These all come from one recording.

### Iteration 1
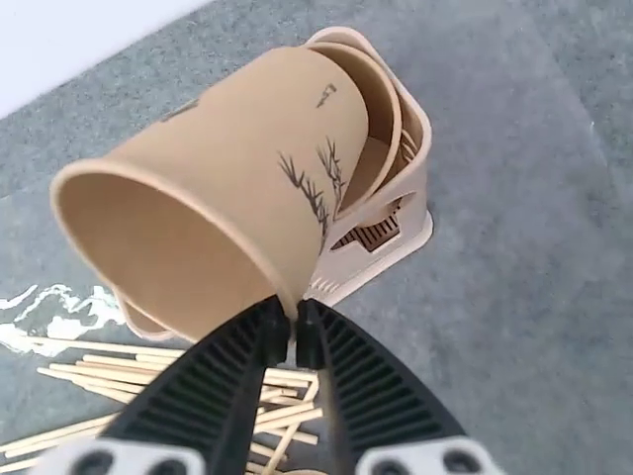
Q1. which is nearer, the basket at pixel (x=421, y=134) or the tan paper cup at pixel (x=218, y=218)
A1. The tan paper cup is closer.

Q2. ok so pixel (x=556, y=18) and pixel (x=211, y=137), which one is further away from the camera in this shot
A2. Pixel (x=556, y=18) is farther.

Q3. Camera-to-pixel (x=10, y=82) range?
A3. Somewhere near 0.416 meters.


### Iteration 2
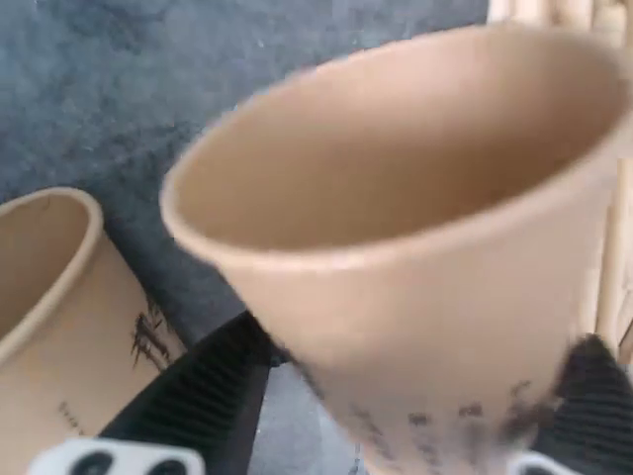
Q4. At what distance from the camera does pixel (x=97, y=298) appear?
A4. Estimated at 0.107 meters.


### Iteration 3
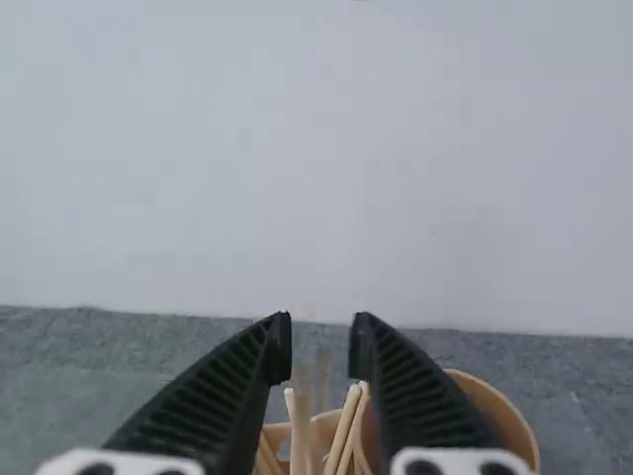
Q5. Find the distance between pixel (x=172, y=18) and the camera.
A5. It's about 0.367 meters away.

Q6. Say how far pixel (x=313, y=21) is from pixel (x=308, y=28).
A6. About 0.007 meters, straight-line.

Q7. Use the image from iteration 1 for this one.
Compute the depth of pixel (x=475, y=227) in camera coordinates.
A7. It's roughly 0.319 meters from the lens.

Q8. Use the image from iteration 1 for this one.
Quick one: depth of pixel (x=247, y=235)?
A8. 0.107 meters, roughly.

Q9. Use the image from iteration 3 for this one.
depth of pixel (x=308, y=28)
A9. Roughly 0.363 meters from the viewpoint.

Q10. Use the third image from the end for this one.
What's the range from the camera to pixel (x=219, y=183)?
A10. Looks like 0.107 meters.

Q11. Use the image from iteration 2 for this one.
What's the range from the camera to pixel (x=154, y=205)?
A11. 0.134 meters or so.

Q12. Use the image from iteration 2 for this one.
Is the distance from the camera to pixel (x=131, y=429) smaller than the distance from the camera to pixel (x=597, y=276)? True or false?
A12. True.

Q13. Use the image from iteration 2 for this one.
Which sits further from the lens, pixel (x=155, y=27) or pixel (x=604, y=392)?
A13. Farther: pixel (x=155, y=27)

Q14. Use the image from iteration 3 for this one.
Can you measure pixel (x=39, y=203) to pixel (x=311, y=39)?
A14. Roughly 0.330 meters in a straight line.

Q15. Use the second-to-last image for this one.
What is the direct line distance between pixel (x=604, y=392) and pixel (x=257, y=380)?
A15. Looks like 0.072 meters.

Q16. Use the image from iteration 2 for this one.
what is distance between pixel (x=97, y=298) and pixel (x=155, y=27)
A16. Best guess: 0.066 meters.

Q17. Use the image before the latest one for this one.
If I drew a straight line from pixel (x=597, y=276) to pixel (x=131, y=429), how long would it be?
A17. About 0.134 meters apart.

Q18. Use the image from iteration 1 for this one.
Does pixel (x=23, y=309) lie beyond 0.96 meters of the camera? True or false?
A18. False.

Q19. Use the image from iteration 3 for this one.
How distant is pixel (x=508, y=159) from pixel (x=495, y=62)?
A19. Somewhere around 0.086 meters.

